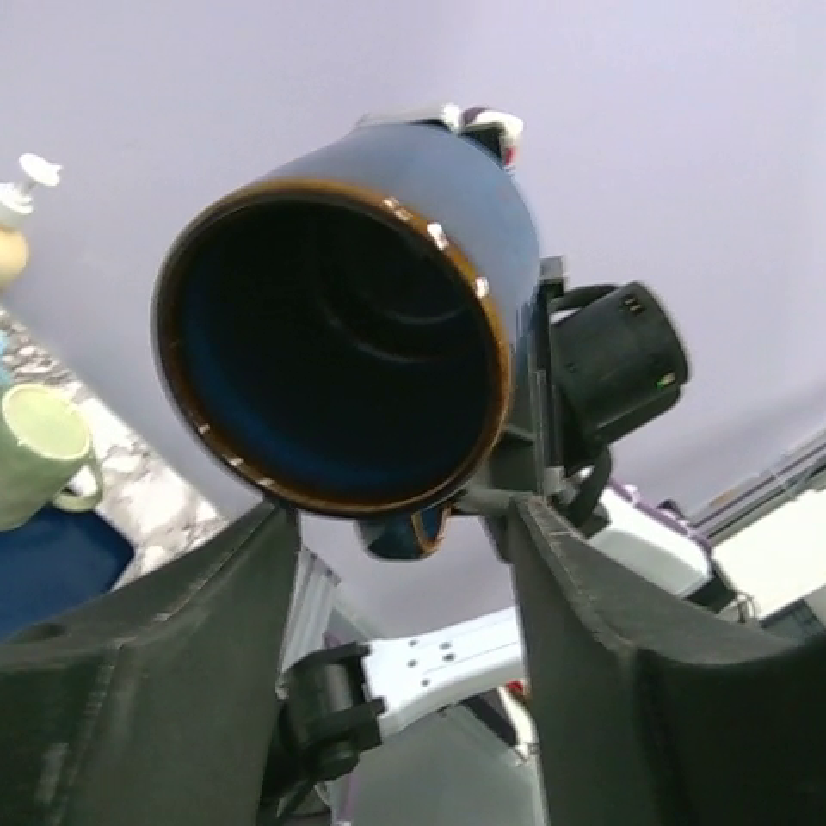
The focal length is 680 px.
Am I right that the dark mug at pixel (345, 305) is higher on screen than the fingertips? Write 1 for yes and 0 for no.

1

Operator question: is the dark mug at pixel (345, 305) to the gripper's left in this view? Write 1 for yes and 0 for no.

1

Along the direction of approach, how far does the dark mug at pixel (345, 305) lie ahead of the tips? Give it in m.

0.037 m

